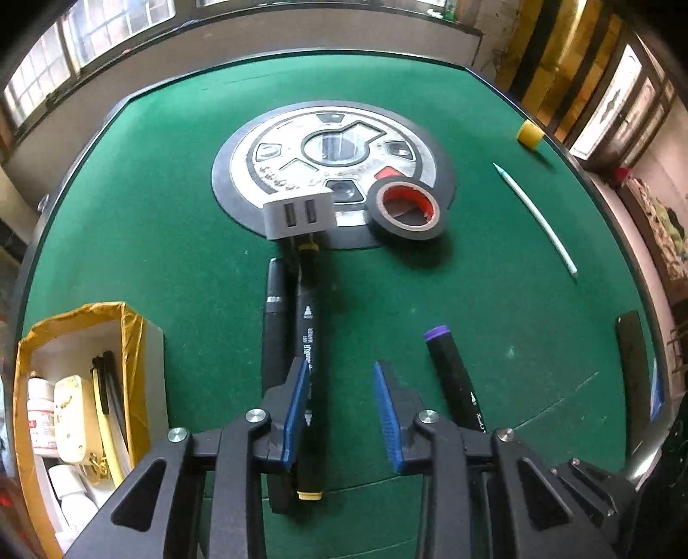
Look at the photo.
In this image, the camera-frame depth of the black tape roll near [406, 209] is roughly 190 mm.
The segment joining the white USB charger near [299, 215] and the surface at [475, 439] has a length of 129 mm.
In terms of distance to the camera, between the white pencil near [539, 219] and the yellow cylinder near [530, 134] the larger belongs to the yellow cylinder.
